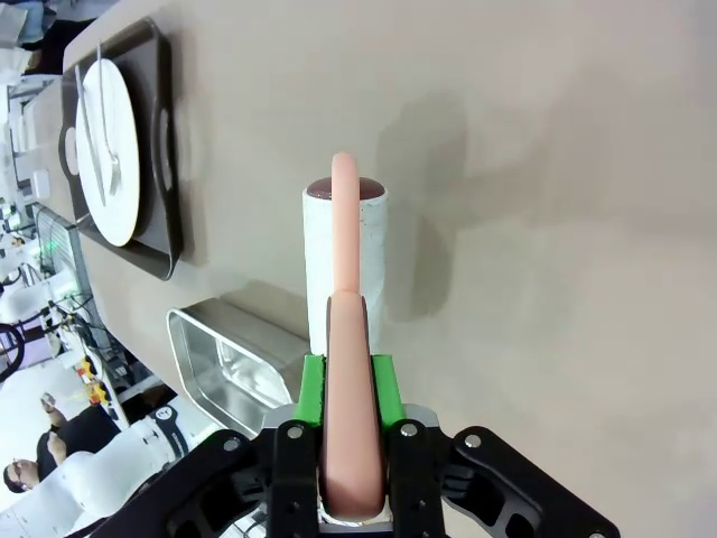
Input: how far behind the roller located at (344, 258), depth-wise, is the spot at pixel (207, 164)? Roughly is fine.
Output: 178 mm
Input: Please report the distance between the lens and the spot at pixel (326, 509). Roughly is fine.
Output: 95 mm
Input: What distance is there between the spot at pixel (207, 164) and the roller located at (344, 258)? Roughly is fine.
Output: 244 mm
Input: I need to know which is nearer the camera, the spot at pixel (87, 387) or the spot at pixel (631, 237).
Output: the spot at pixel (631, 237)
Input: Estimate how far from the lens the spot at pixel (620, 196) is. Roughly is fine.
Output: 171 mm
